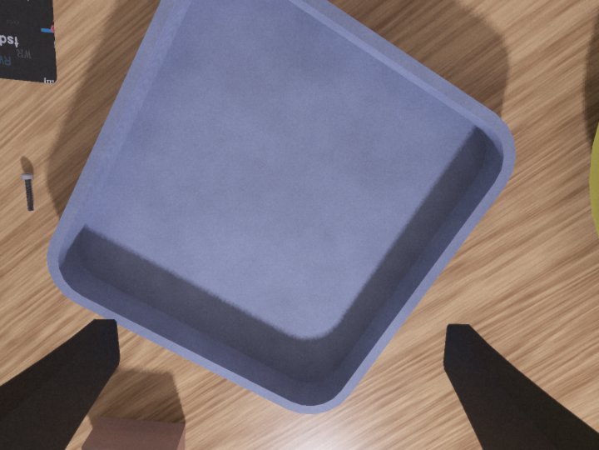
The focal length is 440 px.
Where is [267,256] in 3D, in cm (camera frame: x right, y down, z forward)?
(-1.8, 1.8, 24.9)

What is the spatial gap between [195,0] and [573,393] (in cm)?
31.6

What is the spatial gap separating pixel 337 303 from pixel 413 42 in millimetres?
145

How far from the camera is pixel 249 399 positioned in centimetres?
28.1

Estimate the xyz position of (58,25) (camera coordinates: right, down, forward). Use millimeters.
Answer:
(-119, -98, 218)

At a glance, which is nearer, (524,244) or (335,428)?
(524,244)

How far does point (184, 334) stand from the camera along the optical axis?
0.828ft

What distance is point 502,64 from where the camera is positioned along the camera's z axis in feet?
0.731

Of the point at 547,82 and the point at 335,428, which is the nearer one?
the point at 547,82

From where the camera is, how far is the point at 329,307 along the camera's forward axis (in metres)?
0.258

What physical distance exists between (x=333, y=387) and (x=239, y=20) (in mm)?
206

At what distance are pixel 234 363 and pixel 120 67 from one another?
0.170 metres

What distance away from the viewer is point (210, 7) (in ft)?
0.698

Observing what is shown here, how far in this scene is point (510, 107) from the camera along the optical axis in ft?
0.751

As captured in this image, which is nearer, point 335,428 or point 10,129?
point 10,129

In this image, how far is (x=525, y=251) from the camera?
0.252 metres

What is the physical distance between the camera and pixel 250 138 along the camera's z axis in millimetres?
231
